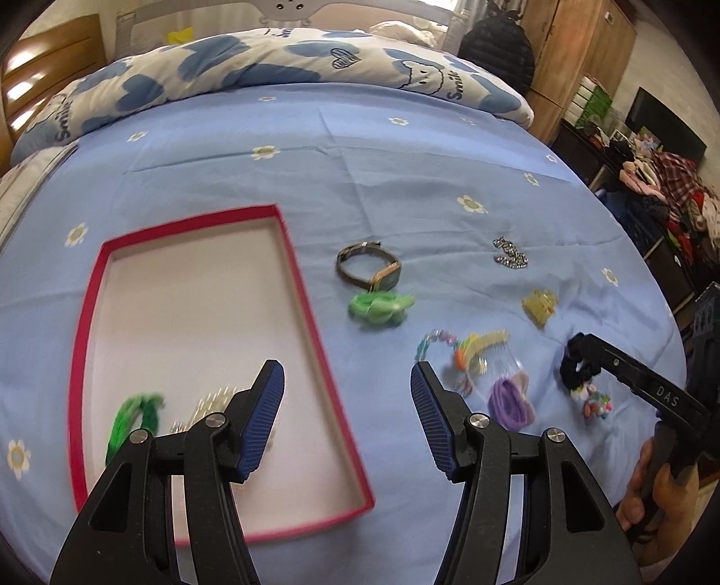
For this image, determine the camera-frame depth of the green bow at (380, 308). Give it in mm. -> The green bow at (380, 308) sits about 224 millimeters away.
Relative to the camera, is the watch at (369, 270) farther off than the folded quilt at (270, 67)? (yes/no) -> no
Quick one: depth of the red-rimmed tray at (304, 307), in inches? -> Close to 8.5 inches.
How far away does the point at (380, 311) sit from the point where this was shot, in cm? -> Estimated at 22.5 centimeters.
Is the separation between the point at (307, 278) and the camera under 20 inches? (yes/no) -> yes
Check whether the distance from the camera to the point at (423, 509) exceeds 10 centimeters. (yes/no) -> yes
